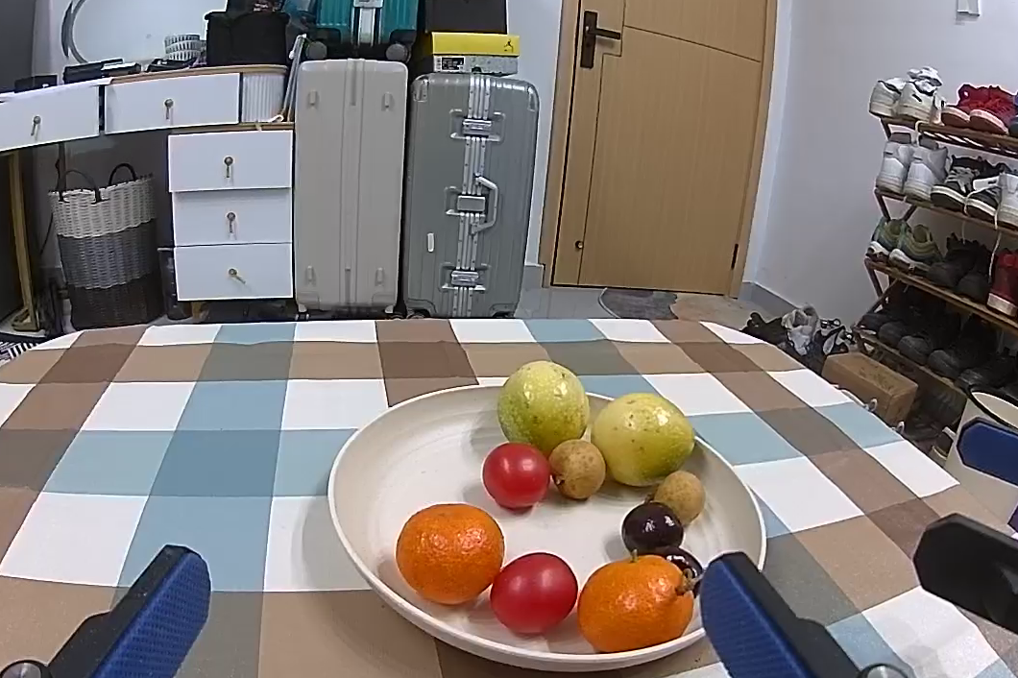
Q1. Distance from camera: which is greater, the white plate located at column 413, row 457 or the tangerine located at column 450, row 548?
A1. The white plate.

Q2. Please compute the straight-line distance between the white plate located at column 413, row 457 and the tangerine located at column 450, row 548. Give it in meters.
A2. Roughly 0.120 m.

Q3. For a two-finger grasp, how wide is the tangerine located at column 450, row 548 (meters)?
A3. Roughly 0.048 m.

